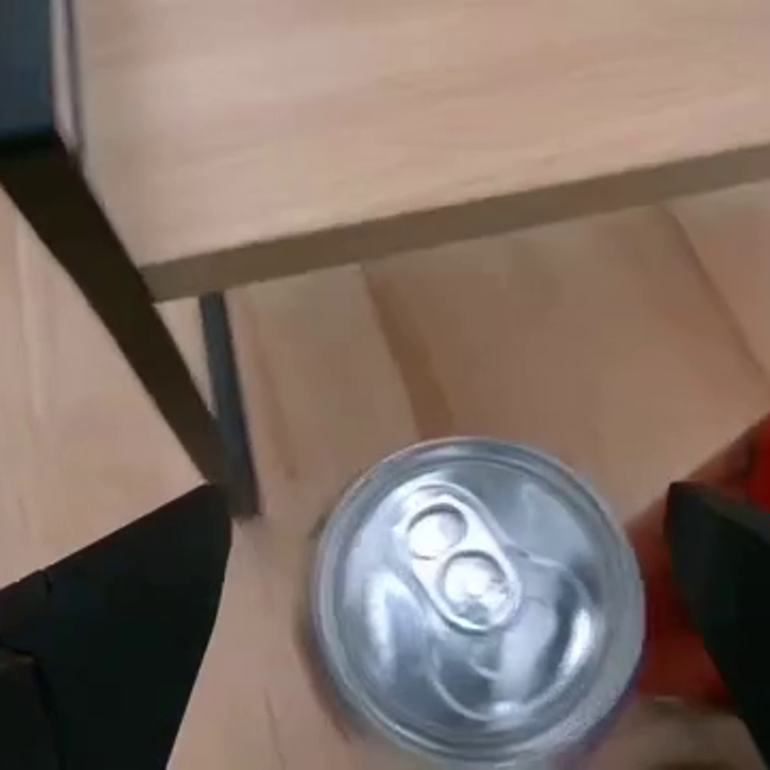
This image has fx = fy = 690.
Input: Sorting the silver can located at (478,587) and the red can located at (753,469) by pixel x in descending order, which comes first, the red can located at (753,469) or the silver can located at (478,587)?
Output: the red can
Input: If the red can located at (753,469) were pushed toward the left edge of the photo, would it get horizontally farther from the silver can located at (478,587)?
Output: no
